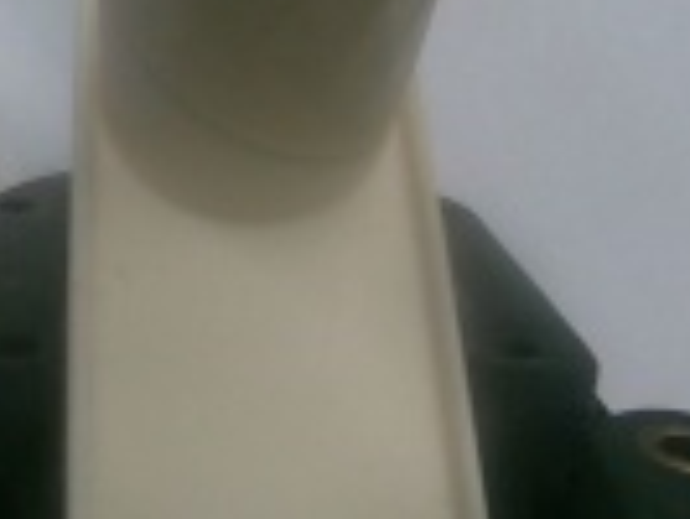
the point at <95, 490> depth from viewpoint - 7.5 cm
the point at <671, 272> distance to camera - 24.8 cm
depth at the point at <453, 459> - 8.0 cm
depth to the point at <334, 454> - 7.9 cm
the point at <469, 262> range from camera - 9.6 cm
